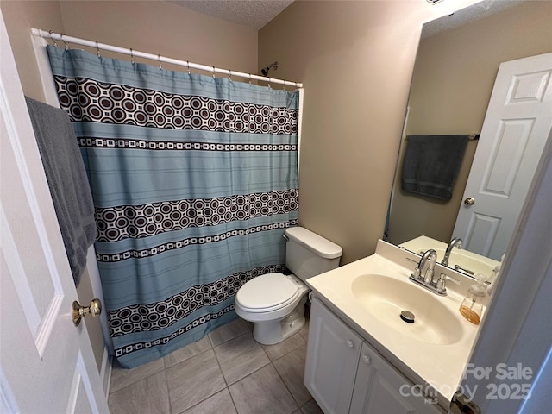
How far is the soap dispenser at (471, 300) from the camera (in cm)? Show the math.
Opposite edges: (482, 275), (469, 322)
True size ≈ 19.9 cm
Apparent size = √((482 − 469)² + (322 − 275)²) = 49 px
Focal length ≈ 220 px
Depth = focal length × true size / apparent size = 220 × 19.9 / 49 = 89.3 cm
